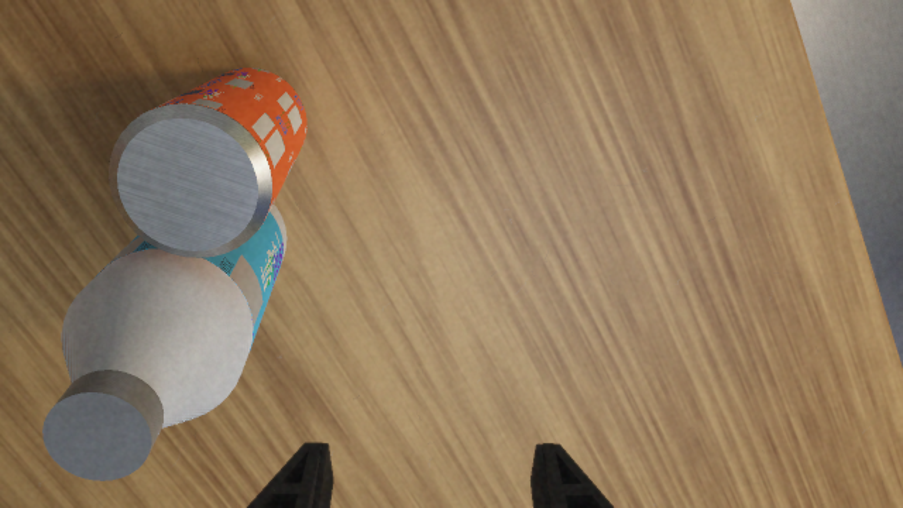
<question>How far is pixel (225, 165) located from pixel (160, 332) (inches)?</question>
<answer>2.3</answer>
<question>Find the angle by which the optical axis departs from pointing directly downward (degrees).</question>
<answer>21</answer>
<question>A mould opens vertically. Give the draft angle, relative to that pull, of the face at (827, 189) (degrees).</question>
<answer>90</answer>
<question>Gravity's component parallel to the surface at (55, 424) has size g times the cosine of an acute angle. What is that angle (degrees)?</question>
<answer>90</answer>
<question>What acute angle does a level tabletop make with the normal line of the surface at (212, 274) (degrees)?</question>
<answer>0</answer>
